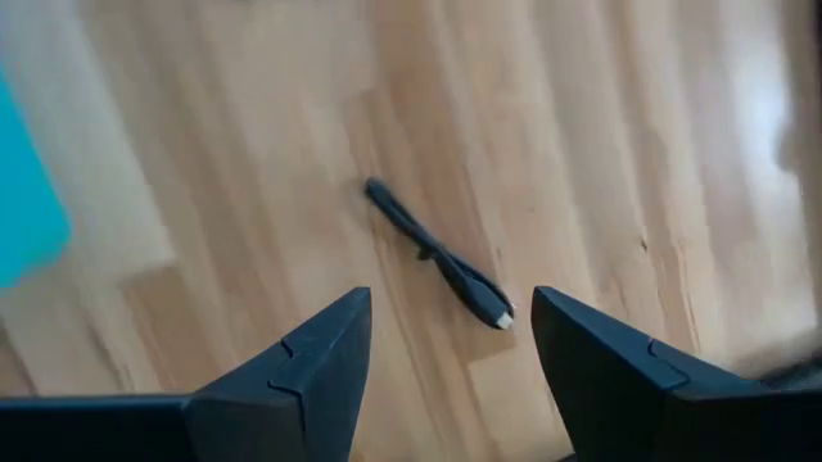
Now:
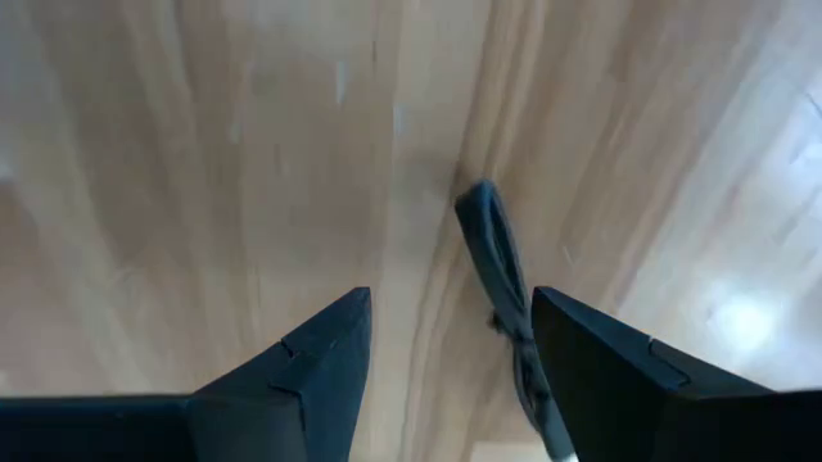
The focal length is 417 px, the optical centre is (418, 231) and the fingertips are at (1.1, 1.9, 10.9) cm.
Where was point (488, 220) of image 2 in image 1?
[389, 202]
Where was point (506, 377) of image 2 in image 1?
[450, 292]
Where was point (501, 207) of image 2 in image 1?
[390, 191]
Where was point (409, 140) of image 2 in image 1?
[339, 176]
